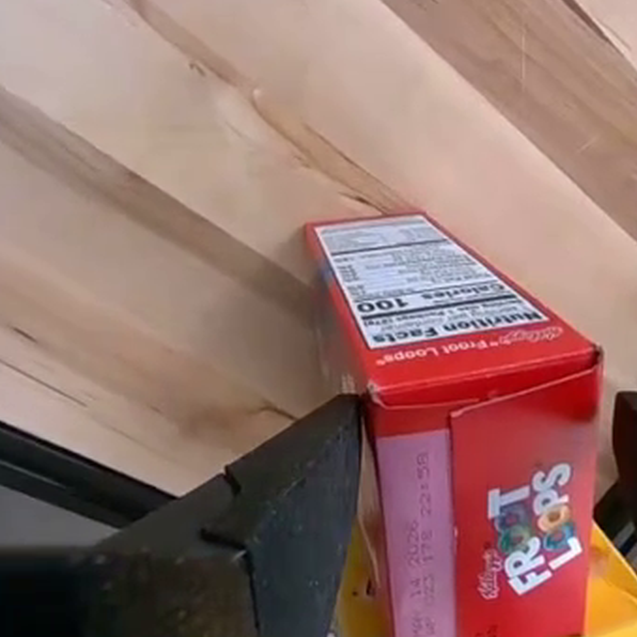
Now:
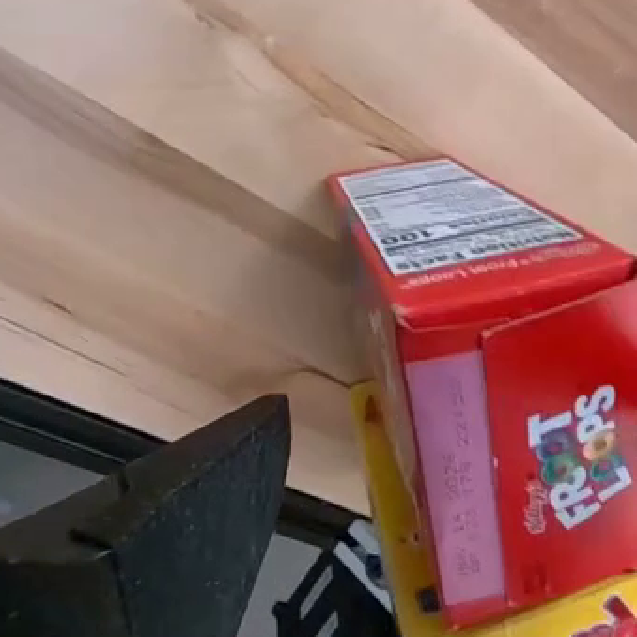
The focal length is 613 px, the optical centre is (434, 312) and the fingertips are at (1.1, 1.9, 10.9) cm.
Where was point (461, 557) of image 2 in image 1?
[417, 619]
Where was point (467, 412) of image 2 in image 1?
[432, 485]
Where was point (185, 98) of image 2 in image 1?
[169, 140]
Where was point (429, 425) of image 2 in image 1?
[395, 496]
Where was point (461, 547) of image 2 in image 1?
[417, 611]
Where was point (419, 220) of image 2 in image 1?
[395, 286]
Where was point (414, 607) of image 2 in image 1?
out of view
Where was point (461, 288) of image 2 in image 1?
[433, 367]
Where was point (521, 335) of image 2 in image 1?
[487, 415]
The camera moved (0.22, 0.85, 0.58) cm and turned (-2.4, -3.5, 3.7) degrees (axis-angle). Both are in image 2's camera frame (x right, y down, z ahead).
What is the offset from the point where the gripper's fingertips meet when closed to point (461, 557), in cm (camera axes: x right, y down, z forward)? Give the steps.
Same point in image 1: (417, 619)
Lens distortion: small
Corrected for the turn = (417, 619) rotated by (2.4, 3.5, -3.7) degrees = (473, 587)
Shift in y = 587 - 557 = 30 px
Pixels from centre = 587 - 312 = 275 px
Depth = (focal length * move down - pixels from centre * move ahead) / shift = (613 * 0.85 - 275 * 0.58) / 30 = (521.05 - 159.5) / 30 = 361.55 / 30 = 12.1 cm
Right of the camera = (x - centre x) * depth / focal length = (461 - 434) * 12.1 / 613 = 0.5 cm
Down from the camera = (y - centre y) * depth / focal length = (557 - 312) * 12.1 / 613 = 4.8 cm
From the fingertips = (right, down, depth) - fingertips = (0.5, 4.8, 12.1) - (1.1, 1.9, 10.9) = (-0.6, 2.9, 1.2) cm
Between the fingers? no
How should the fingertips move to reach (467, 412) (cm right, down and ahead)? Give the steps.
Same point in image 1: (432, 485)
Lens distortion: small
Corrected for the turn = (432, 485) rotated by (2.4, 3.5, -3.7) degrees = (480, 457)
Shift in y = 457 - 412 = 45 px
Pixels from centre = 457 - 312 = 145 px
Depth = (focal length * move down - pixels from centre * move ahead) / shift = (613 * 0.85 - 145 * 0.58) / 45 = (521.05 - 84.1) / 45 = 436.95 / 45 = 9.7 cm
Right of the camera = (x - centre x) * depth / focal length = (467 - 434) * 9.7 / 613 = 0.5 cm
Down from the camera = (y - centre y) * depth / focal length = (412 - 312) * 9.7 / 613 = 1.6 cm
From the fingertips = (right, down, depth) - fingertips = (0.5, 1.6, 9.7) - (1.1, 1.9, 10.9) = (-0.6, -0.3, -1.2) cm
Between the fingers? yes
